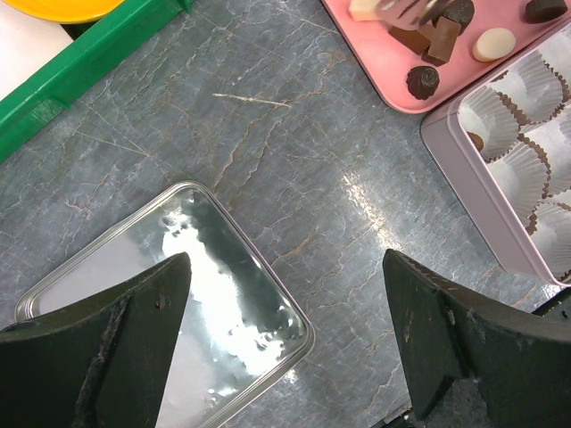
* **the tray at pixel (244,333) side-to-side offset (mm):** 38 left
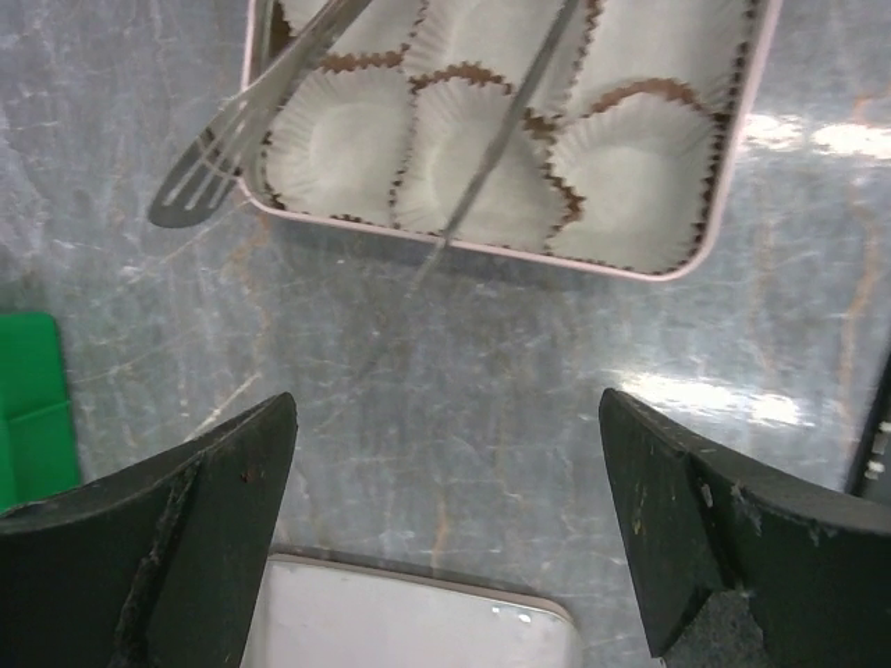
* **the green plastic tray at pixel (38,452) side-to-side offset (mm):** 218 left
